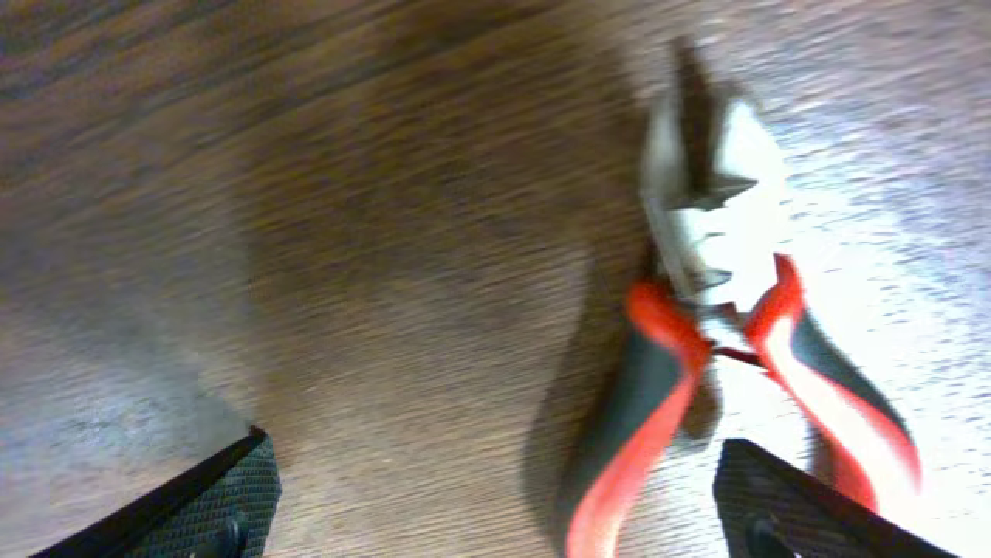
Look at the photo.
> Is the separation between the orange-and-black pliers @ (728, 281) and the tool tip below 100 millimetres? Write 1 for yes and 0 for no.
1
